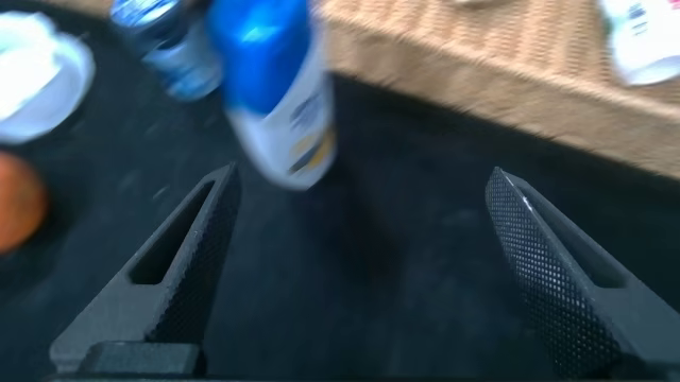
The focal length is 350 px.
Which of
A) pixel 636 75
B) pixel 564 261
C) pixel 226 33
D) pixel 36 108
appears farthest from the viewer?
pixel 36 108

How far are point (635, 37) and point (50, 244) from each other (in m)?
0.463

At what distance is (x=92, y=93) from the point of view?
0.991 feet

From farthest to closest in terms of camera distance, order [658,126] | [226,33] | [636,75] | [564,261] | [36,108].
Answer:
[36,108], [636,75], [658,126], [226,33], [564,261]

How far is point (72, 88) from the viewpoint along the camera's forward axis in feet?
0.970

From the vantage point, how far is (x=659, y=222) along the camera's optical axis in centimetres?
24.8

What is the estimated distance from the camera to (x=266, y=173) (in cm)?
27.6

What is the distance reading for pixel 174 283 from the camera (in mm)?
78

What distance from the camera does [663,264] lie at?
0.239m

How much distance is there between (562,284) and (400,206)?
0.590 feet

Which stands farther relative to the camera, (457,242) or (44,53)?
(44,53)

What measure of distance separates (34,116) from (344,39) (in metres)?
0.258

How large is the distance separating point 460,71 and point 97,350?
247 mm

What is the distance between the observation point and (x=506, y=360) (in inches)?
9.09

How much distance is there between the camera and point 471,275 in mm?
246

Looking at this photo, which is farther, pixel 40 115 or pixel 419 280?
pixel 40 115

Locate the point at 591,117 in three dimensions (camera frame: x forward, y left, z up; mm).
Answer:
(233, -173, 53)

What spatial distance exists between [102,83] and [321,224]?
236 millimetres

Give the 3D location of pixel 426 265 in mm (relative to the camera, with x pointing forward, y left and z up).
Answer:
(250, -64, -52)

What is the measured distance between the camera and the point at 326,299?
0.248m

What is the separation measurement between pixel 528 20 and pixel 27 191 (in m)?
0.411

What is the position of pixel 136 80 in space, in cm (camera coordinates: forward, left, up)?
(30.3, 17.9, 10.1)
